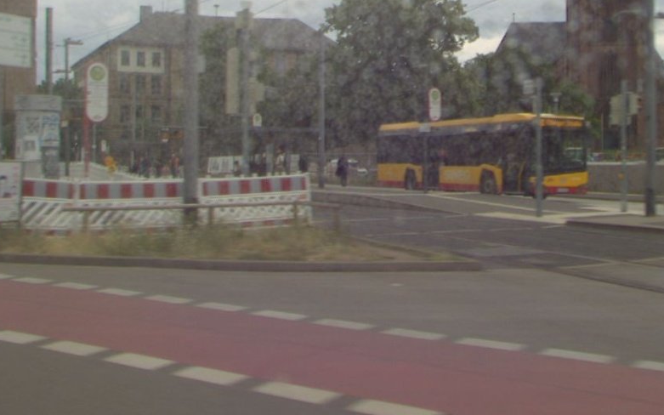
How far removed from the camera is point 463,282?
32.4ft

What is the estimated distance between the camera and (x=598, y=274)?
1109 centimetres

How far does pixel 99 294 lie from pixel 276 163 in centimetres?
3176

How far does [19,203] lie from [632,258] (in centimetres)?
944

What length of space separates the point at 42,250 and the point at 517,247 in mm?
7733

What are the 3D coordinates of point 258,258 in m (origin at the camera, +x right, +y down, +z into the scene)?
(-0.95, 0.63, 11.13)

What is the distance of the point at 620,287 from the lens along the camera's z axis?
9.89 m

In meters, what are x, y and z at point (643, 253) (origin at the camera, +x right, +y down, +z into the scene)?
(5.12, 0.73, 13.56)

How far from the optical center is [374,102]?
252 ft

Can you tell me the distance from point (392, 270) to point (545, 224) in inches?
382

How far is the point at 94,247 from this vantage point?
11834 millimetres

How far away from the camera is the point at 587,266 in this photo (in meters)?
11.9

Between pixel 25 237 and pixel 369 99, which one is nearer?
pixel 25 237

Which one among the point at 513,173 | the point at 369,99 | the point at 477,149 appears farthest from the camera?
the point at 369,99

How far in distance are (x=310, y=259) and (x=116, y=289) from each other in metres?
2.91

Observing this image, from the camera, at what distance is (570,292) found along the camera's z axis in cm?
918

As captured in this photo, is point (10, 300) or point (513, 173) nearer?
point (10, 300)

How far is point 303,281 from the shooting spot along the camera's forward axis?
31.8ft

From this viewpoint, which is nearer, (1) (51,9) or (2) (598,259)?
(2) (598,259)

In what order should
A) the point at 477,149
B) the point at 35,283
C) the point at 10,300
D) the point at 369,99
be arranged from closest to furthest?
the point at 10,300 < the point at 35,283 < the point at 477,149 < the point at 369,99

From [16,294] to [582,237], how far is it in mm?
11301

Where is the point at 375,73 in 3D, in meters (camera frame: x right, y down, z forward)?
(4.20, -12.31, 78.95)

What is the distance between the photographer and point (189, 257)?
1124cm
